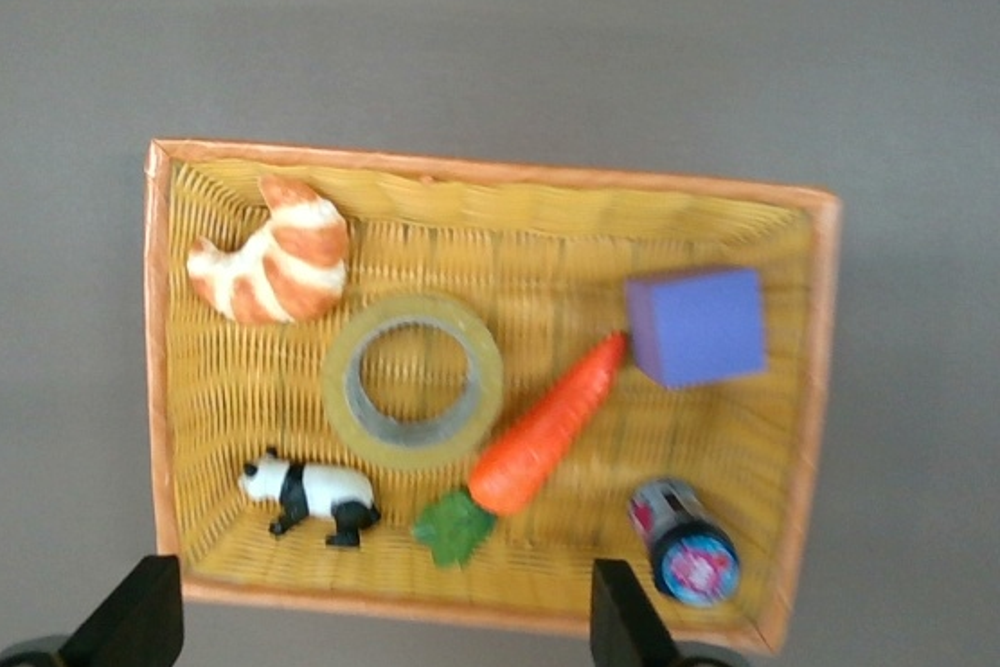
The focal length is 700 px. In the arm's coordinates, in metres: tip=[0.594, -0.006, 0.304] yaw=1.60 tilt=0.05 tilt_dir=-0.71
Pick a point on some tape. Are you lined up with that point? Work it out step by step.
Tape: at (414, 382)
Where the gripper would land: (431, 370)
Offset right in the picture ≈ -0.011 m
Offset up in the picture ≈ -0.009 m
Picture right, in the arm's axes = (cos(yaw), sin(yaw)) = (cos(1.60), sin(1.60)) = (-0.029, 1.000)
Picture up, in the arm's axes = (-sin(yaw), cos(yaw)) = (-1.000, -0.029)
Move = offset right · picture right + offset up · picture up = -0.011 · (-0.029, 1.000) + (-0.009) · (-1.000, -0.029) = (0.009, -0.011) m
New position = tip + move = (0.594, -0.006) + (0.009, -0.011) = (0.603, -0.017) m
Length of the move = √(0.009² + (-0.011)²) = 0.014 m
Lined up (within 0.02 m)? 0.014 < 0.02, so yes
